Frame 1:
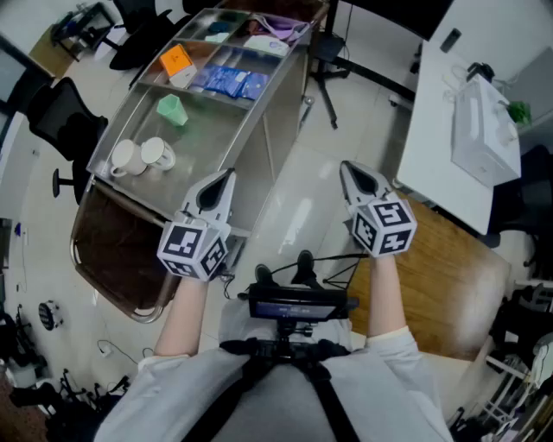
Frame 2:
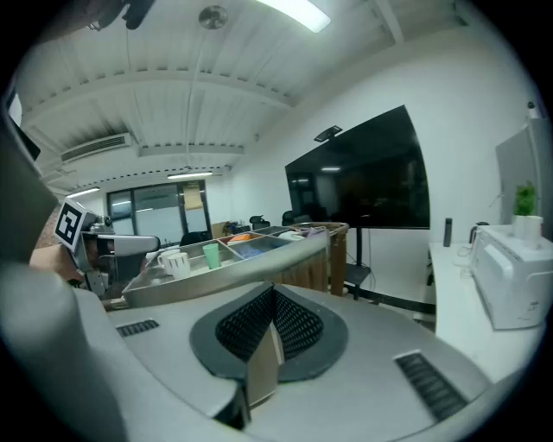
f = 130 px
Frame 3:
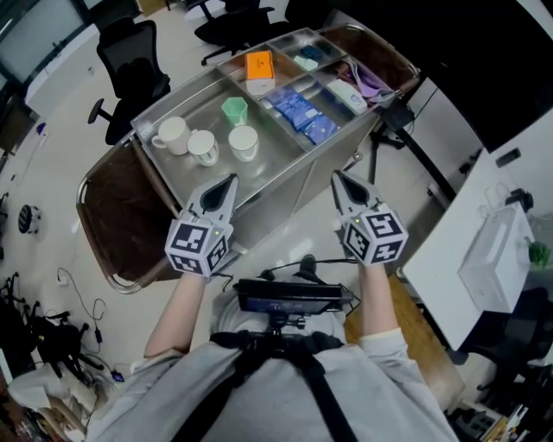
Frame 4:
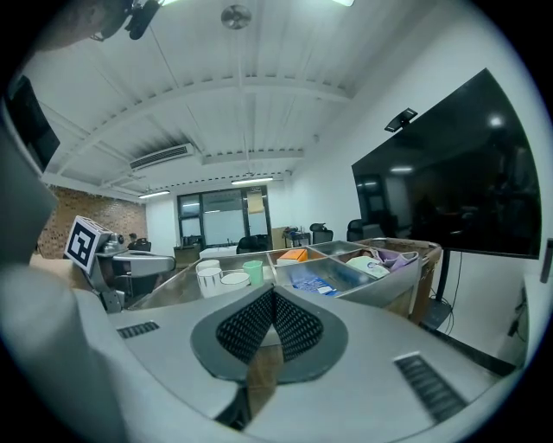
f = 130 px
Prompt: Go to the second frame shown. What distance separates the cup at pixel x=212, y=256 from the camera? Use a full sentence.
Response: The estimated depth of the cup at pixel x=212, y=256 from the camera is 0.48 m.

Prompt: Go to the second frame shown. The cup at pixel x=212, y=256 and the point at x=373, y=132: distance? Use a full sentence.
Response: The estimated distance from the point at x=373, y=132 to the cup at pixel x=212, y=256 is 1.11 m.

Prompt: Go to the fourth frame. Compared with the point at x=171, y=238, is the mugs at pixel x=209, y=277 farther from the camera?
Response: no

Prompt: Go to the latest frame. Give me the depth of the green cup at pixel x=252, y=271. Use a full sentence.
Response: Measured from the camera, the green cup at pixel x=252, y=271 is 0.38 m away.

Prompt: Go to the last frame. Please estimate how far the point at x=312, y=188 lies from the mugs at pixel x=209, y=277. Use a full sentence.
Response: The segment joining the point at x=312, y=188 and the mugs at pixel x=209, y=277 has a length of 2.73 m.

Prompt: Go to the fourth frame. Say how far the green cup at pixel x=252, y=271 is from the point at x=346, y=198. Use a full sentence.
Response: The actual distance between the green cup at pixel x=252, y=271 and the point at x=346, y=198 is close to 1.87 m.

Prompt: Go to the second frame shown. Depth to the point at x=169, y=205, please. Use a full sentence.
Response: In camera coordinates, the point at x=169, y=205 has a depth of 3.36 m.

